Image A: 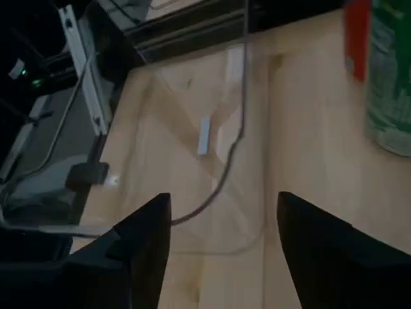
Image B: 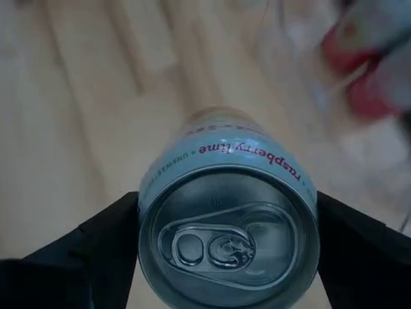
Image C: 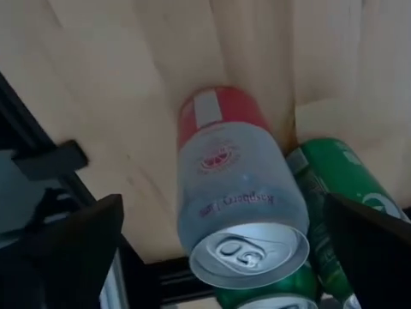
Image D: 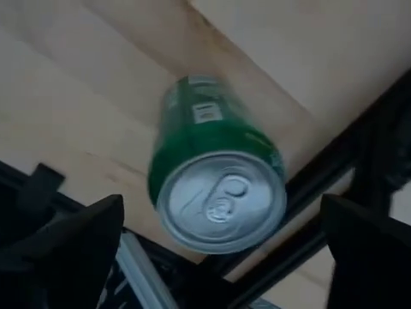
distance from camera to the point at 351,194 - 20.8 cm
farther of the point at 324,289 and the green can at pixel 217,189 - The point at 324,289
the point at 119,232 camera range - 10.0 cm
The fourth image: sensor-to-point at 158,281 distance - 25.5 cm
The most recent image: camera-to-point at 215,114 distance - 12.3 cm
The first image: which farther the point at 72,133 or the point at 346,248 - The point at 72,133
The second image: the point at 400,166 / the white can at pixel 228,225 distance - 37.3 cm
